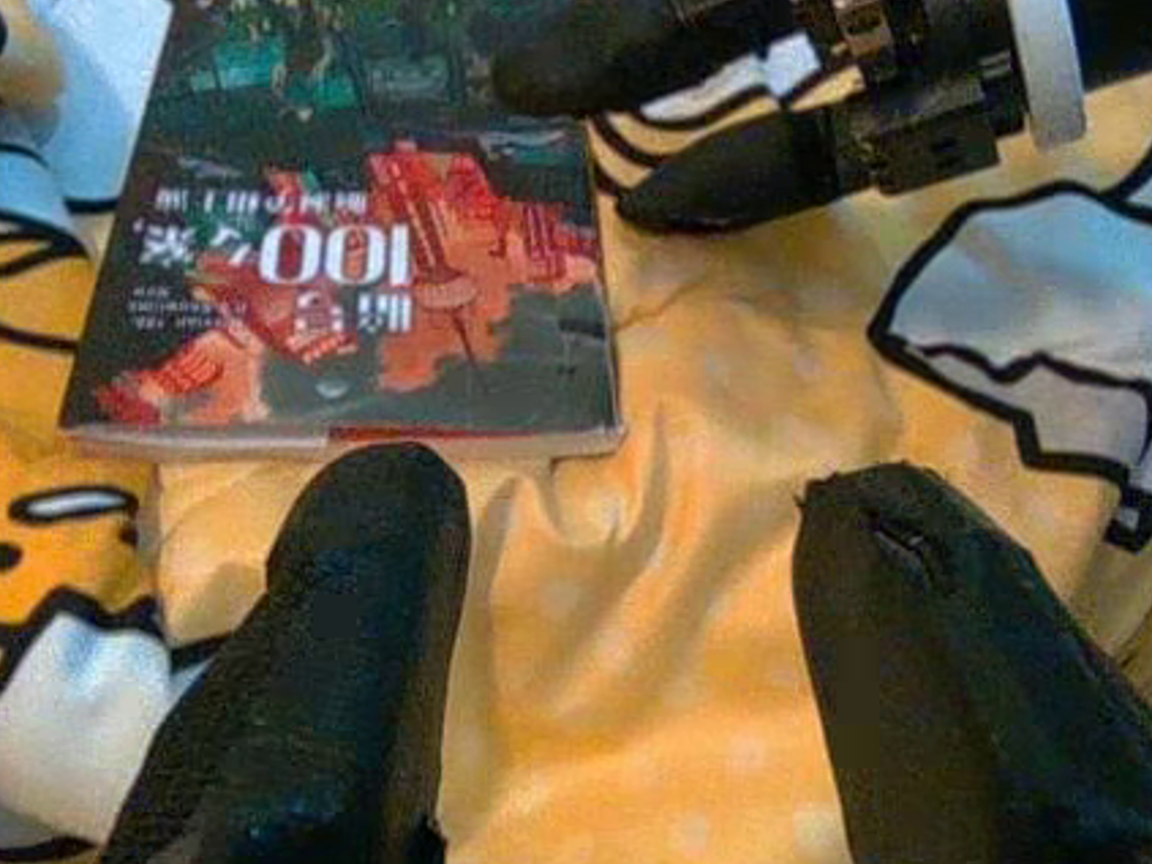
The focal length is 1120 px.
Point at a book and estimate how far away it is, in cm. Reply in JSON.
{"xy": [352, 257], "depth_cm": 31.5}
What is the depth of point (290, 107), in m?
0.354
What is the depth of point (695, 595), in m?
0.278
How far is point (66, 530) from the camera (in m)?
0.250
